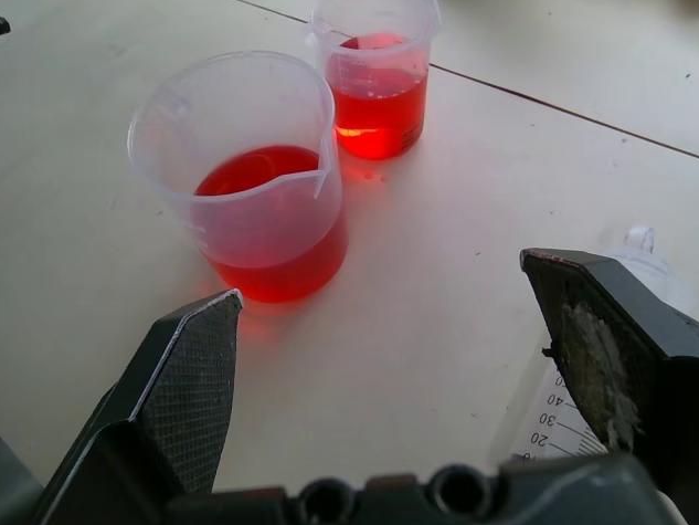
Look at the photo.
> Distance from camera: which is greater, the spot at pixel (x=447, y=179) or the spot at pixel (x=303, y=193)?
spot at pixel (x=447, y=179)
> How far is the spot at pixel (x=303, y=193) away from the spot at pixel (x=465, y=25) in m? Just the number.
0.261
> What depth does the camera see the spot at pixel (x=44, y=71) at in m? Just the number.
0.340
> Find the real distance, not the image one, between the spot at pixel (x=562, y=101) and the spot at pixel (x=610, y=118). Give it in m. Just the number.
0.033
